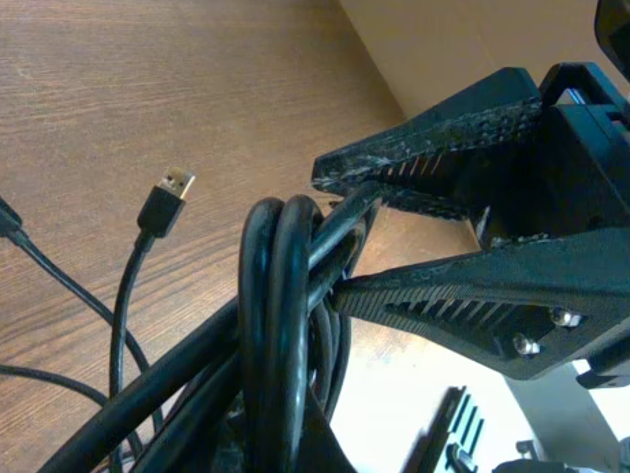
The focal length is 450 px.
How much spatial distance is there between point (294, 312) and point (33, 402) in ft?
0.925

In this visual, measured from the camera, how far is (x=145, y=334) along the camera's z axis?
34.6cm

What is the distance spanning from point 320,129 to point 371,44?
1.188 feet

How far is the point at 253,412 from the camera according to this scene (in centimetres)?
7.0

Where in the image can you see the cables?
(279, 306)

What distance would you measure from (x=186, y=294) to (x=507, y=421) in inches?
101.87

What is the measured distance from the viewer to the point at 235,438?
0.064 meters

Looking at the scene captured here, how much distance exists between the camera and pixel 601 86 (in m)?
0.161

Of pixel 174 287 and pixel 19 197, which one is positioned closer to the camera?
pixel 19 197

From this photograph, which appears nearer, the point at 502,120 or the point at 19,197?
the point at 502,120

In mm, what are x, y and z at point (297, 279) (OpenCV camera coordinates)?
(-3, 8, 80)

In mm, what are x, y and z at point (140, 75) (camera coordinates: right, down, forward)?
(-181, -166, 443)

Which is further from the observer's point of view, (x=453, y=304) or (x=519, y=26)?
(x=519, y=26)

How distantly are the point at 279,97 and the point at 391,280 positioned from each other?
0.530 metres

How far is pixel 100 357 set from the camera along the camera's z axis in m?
0.313

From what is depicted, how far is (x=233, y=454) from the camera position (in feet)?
0.198

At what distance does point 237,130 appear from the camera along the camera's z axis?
0.523 m

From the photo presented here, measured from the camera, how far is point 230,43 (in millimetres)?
578
